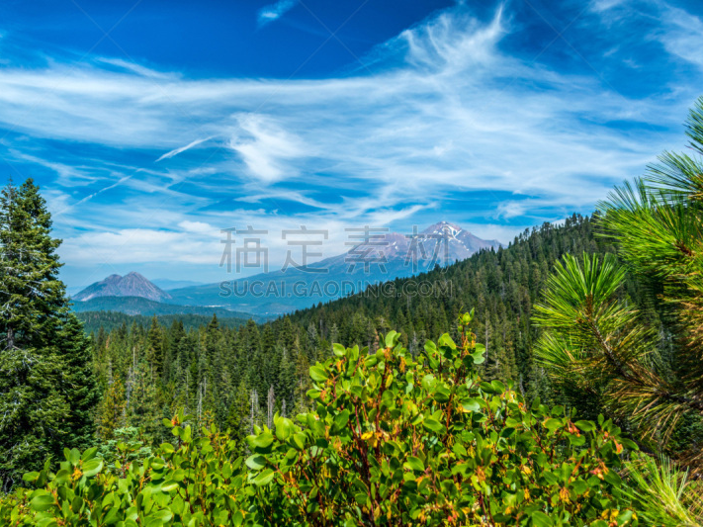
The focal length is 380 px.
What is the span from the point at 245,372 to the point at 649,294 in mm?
73520

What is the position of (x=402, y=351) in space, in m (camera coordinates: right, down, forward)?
(0.30, 0.53, 2.28)

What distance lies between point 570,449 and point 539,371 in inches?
2550

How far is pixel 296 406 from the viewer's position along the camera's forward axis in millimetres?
51691

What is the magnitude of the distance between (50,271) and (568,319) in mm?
18294

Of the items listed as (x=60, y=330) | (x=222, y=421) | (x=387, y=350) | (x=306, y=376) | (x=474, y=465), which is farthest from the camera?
(x=306, y=376)

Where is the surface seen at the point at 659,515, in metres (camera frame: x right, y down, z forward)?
(1.59, 1.31, 2.03)

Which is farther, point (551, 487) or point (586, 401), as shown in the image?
point (586, 401)

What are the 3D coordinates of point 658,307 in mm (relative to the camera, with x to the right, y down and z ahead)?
(2645, 387, 3391)

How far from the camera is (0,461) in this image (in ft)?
42.0

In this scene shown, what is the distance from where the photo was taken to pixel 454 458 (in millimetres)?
2005

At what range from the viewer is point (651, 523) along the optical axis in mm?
2062

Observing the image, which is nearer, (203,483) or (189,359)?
(203,483)

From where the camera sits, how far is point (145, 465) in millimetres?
2148

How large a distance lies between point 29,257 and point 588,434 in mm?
18408

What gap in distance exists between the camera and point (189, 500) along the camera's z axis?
1985 mm

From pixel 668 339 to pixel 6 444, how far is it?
18.6 metres

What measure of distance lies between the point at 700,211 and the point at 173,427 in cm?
387

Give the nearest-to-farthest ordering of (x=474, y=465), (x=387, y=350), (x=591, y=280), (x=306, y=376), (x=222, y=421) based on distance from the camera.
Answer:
(x=474, y=465), (x=387, y=350), (x=591, y=280), (x=222, y=421), (x=306, y=376)

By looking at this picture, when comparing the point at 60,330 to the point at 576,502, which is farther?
the point at 60,330

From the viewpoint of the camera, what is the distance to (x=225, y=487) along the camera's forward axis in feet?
7.03

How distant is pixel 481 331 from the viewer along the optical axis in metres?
77.1

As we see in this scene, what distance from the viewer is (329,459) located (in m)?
1.93
